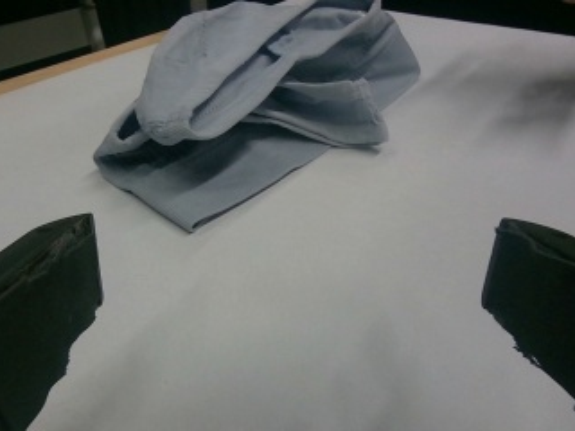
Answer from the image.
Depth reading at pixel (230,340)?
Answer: 170 mm.
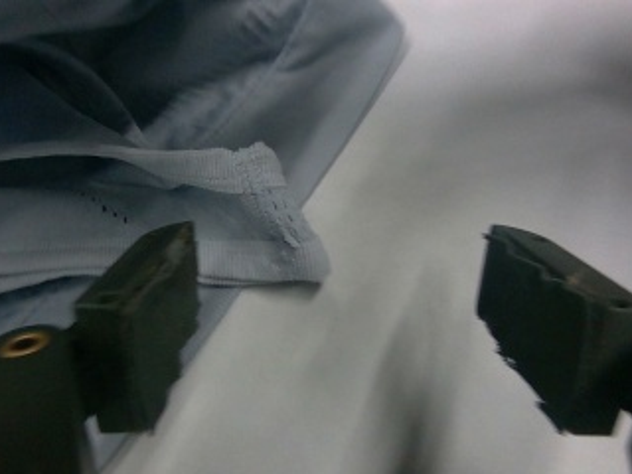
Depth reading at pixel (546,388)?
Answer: 79 mm.
